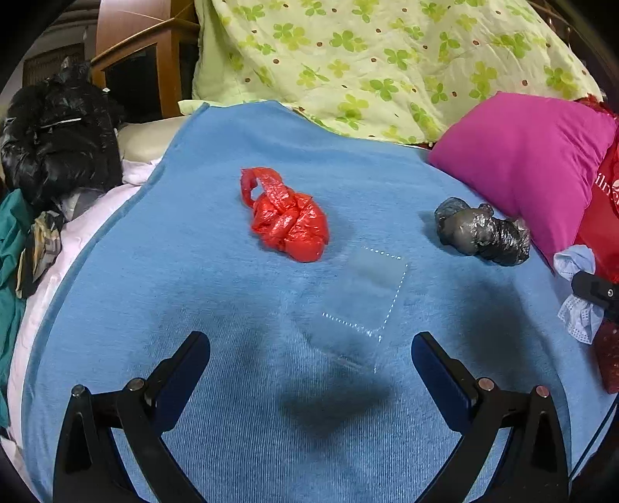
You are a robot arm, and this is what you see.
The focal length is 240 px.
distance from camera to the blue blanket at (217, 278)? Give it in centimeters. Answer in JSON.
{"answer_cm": 19.7}
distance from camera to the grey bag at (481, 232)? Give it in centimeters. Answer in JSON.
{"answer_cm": 19.0}
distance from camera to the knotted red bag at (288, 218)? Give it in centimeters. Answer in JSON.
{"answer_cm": 20.2}
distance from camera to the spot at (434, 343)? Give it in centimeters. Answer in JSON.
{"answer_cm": 9.1}
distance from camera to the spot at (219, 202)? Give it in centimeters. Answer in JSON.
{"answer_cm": 28.6}
